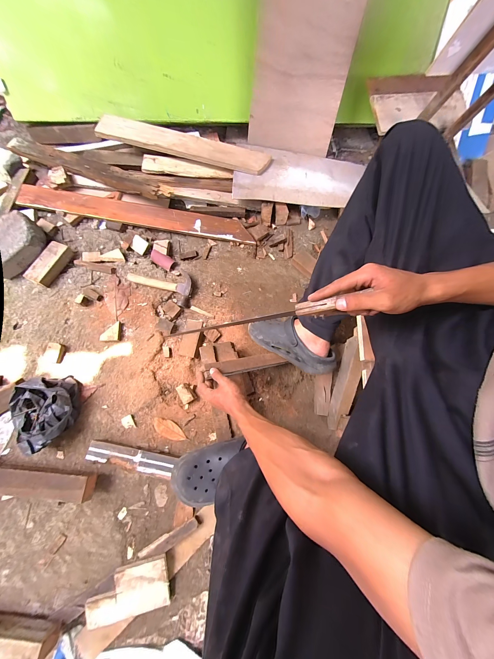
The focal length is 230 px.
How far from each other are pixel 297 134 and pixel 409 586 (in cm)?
120.7

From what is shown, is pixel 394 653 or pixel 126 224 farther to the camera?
pixel 126 224

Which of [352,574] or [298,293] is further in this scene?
[298,293]

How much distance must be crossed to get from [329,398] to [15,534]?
891mm

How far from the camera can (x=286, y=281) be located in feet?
2.690

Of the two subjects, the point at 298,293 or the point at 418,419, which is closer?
the point at 418,419

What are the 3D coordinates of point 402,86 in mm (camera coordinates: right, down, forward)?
(578, -906, 869)

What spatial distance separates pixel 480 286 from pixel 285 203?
0.700m

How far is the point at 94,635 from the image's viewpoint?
52.5cm

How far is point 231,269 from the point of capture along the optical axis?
32.58 inches

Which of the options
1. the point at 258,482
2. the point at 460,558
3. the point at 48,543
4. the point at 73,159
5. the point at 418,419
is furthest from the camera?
the point at 73,159

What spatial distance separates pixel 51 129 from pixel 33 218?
1.234ft

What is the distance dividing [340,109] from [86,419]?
4.725 feet

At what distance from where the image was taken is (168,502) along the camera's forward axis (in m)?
0.617

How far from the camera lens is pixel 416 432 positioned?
11.10 inches

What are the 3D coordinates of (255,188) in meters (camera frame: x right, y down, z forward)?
(0.030, -0.506, 0.836)

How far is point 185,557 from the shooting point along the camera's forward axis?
582 millimetres

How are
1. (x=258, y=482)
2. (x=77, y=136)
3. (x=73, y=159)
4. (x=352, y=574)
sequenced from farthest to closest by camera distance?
(x=77, y=136), (x=73, y=159), (x=258, y=482), (x=352, y=574)

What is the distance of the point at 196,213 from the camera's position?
33.85 inches

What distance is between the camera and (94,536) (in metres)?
0.588

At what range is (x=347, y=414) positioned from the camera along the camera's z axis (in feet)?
2.071

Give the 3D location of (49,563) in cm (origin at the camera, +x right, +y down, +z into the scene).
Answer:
(-48.6, 57.4, 57.2)

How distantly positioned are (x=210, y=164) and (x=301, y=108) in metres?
0.399
